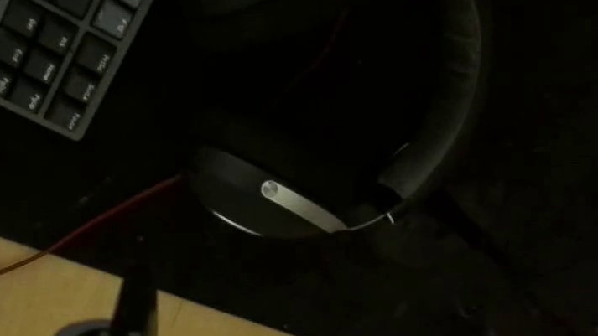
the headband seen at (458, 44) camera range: 413 millimeters
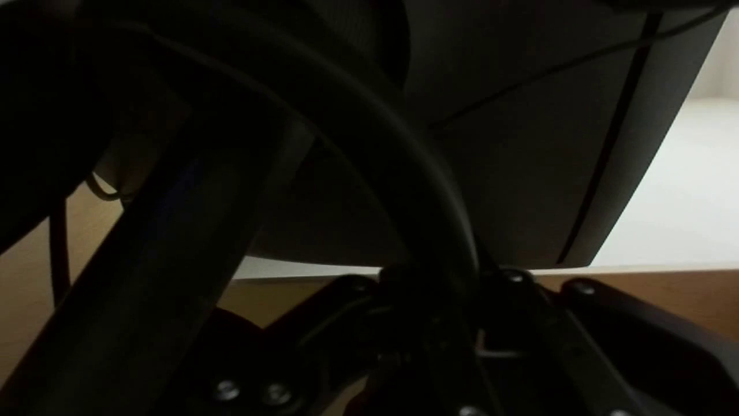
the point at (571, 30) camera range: 194 millimeters
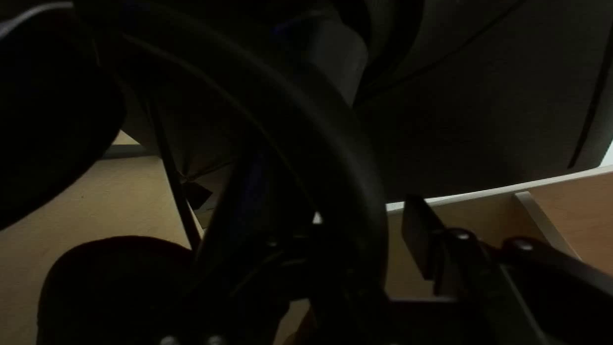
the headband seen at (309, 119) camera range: 117 millimeters
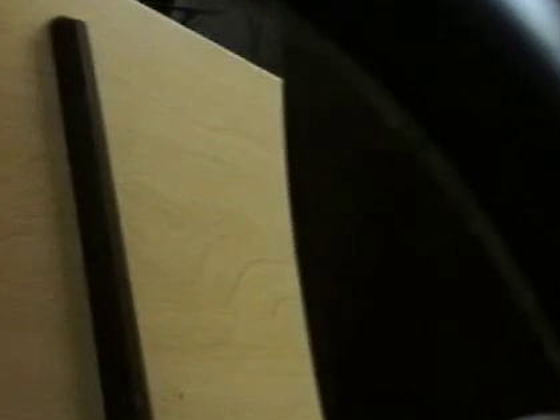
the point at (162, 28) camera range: 645 millimeters
